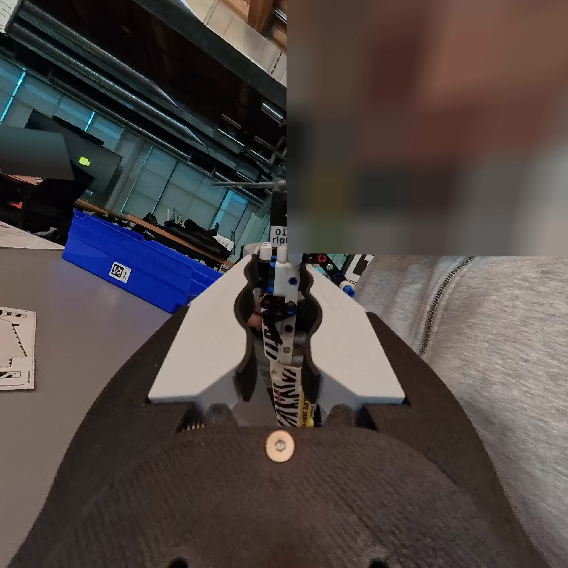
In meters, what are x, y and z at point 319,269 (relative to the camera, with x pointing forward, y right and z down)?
(0.155, 0.023, -0.010)

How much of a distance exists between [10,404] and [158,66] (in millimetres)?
5471

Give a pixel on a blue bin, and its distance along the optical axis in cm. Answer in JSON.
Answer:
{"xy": [138, 264], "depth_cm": 46.9}

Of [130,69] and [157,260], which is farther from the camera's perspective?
[130,69]

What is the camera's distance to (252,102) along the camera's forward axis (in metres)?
3.553

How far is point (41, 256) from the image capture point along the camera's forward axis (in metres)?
0.446

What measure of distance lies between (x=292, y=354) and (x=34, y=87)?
8258mm

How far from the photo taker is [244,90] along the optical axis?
341.4 centimetres

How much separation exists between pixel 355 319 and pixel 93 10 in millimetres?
5706

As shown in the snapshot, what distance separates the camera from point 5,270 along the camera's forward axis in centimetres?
32.7

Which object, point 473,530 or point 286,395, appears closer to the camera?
point 473,530

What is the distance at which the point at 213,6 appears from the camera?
2.072 m

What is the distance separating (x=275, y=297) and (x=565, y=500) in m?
0.180

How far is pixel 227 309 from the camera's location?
9.3 cm

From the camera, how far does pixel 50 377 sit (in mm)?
188

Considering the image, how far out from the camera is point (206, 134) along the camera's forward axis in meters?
4.841

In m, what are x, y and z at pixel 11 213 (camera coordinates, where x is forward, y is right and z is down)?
(1.690, -1.933, -0.502)

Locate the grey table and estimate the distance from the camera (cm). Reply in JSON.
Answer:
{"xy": [76, 338], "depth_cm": 25.3}

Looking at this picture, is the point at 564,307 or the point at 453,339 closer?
the point at 564,307
